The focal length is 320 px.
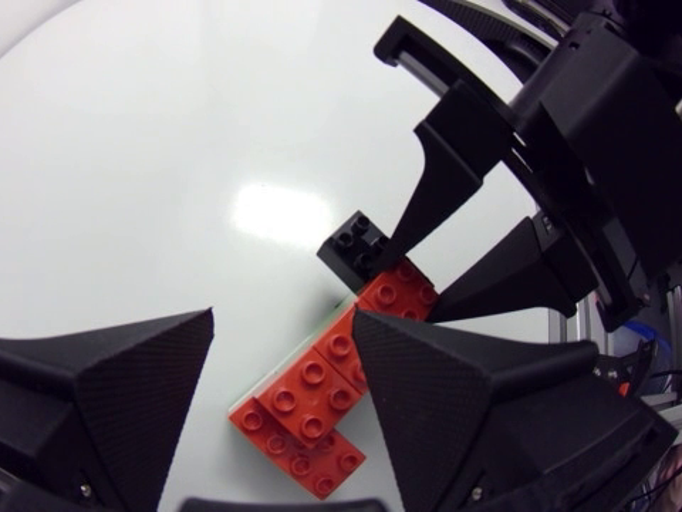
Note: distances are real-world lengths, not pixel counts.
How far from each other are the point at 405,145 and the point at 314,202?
12.4 cm

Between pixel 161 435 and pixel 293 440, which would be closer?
pixel 161 435

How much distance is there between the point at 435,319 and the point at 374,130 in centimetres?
22.1

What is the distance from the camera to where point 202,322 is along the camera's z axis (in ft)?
0.354

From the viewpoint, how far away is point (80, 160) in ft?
0.693

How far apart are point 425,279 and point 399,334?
0.241ft

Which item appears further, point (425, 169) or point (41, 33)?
point (41, 33)

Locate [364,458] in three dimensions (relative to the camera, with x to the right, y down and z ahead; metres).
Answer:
(0.015, 0.096, 0.133)

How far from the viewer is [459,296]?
13.9 cm

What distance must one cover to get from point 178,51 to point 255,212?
0.259m

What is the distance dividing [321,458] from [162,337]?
9.5cm

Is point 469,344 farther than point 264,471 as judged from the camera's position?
No

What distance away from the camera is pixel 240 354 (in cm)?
19.2

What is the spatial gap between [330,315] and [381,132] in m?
0.195

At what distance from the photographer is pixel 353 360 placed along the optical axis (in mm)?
129

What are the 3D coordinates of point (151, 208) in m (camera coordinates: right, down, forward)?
(-0.144, -0.035, 0.214)

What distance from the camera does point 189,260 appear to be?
206 mm

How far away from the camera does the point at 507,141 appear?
9.5cm

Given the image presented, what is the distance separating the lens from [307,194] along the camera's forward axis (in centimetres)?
25.4

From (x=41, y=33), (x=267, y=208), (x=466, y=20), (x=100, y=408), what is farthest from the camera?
(x=466, y=20)

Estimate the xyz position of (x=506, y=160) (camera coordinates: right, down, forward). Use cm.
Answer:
(6.3, -3.3, 10.6)

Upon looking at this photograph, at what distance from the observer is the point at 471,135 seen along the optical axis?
100 mm

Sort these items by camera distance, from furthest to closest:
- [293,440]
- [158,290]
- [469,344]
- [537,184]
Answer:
[158,290] > [293,440] > [537,184] > [469,344]
